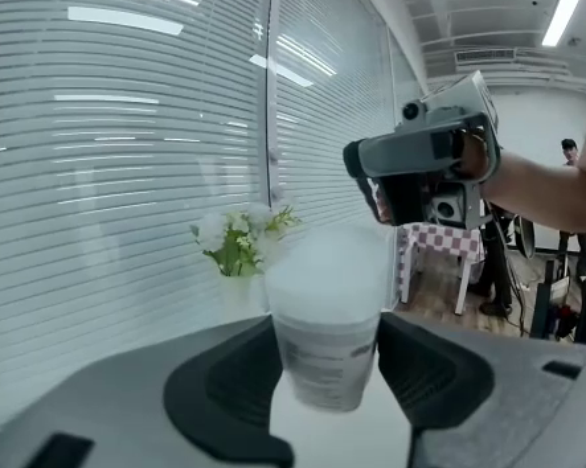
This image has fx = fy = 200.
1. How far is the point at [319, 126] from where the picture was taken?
64.3 cm
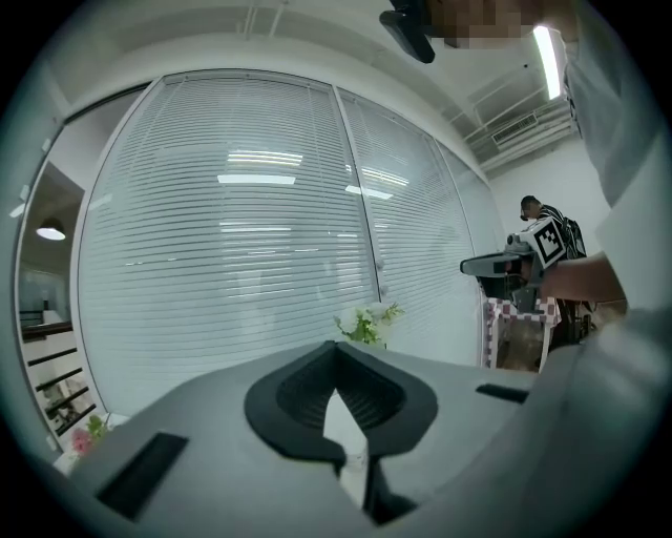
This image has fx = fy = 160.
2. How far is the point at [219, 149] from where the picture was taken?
41.6 cm
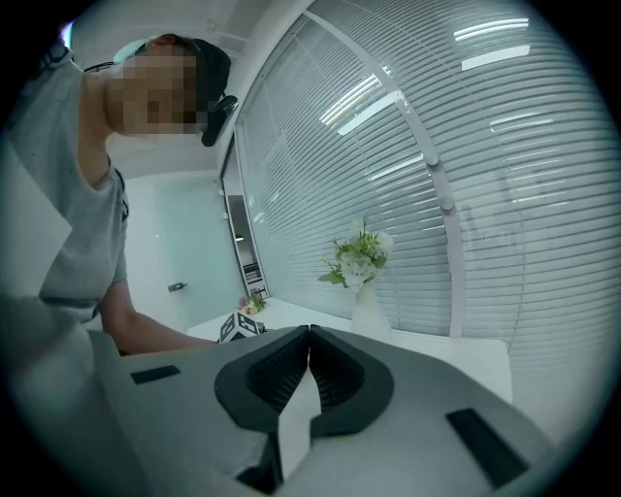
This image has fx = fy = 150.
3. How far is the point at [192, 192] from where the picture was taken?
152.8 cm
